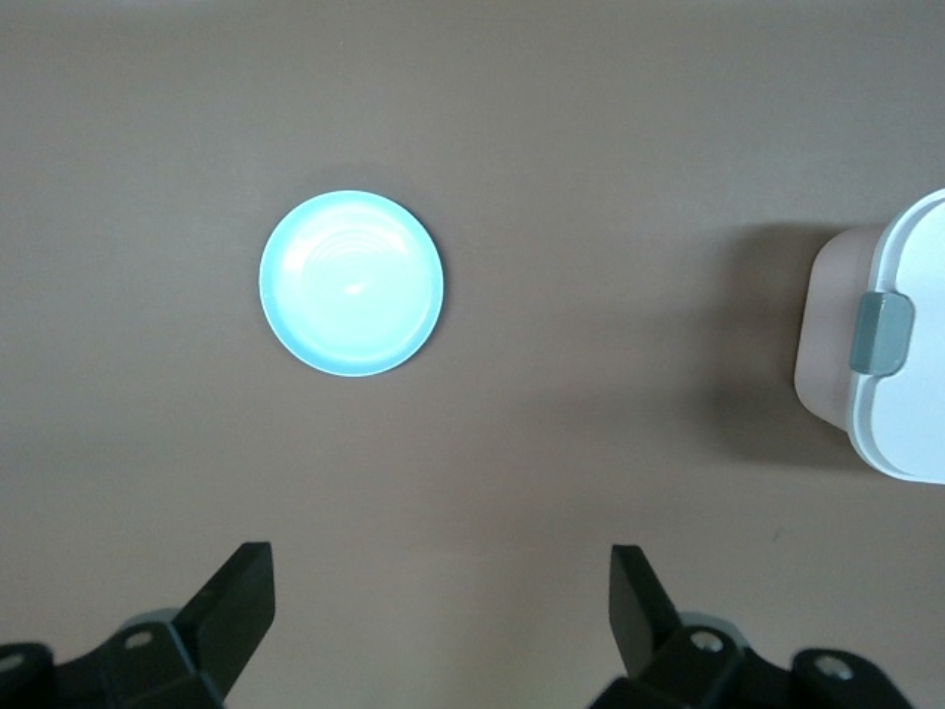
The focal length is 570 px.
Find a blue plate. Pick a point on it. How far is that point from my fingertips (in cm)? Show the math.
Where the fingertips would meet: at (441, 577), depth: about 16.4 cm
Blue plate: at (349, 269), depth: about 57.7 cm
Forward = object depth - fingertip depth = 57.7 - 16.4 = 41.3 cm
Right of the fingertips: about -11.9 cm
Down from the fingertips: about -15.4 cm
Straight-line distance = sqrt(forward^2 + right^2 + down^2) = sqrt(41.3^2 + (-11.9)^2 + (-15.4)^2) = 45.7 cm
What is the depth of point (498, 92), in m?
0.557
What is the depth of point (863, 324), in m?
0.447
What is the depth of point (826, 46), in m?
0.550
